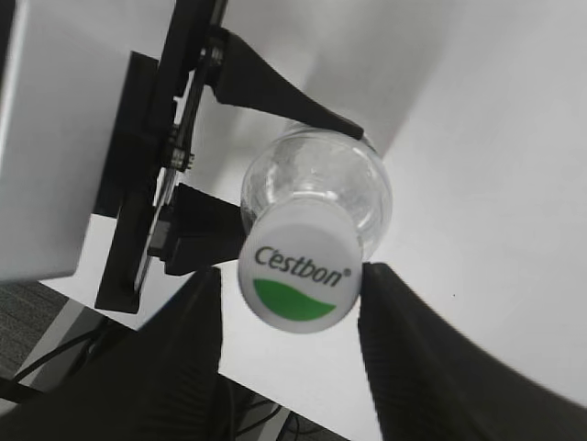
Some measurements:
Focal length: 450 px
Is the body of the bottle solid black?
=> No, it's clear and see-through.
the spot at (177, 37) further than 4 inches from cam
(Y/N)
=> Y
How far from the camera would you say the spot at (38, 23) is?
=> 3.6 inches
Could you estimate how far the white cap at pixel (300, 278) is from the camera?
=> 4.6 inches
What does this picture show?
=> A clear plastic bottle with a printed cap is held between black gripper jaws above a pale surface, with two dark gripper fingers at the bottom edge of the view.
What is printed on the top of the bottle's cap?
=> The word "C'estbon" above a green shape.
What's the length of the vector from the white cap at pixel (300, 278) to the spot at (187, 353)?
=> 1.5 inches
